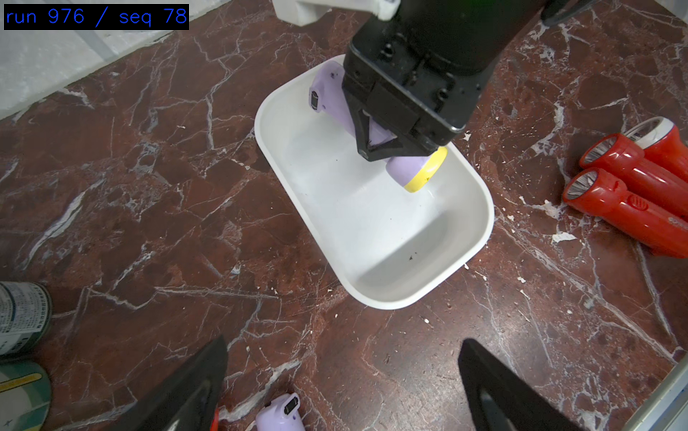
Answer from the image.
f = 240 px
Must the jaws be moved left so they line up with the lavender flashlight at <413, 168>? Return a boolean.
False

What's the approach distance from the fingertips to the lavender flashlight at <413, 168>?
Approx. 5.0 inches.

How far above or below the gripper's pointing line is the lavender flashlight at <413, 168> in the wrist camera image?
1.2 inches up.

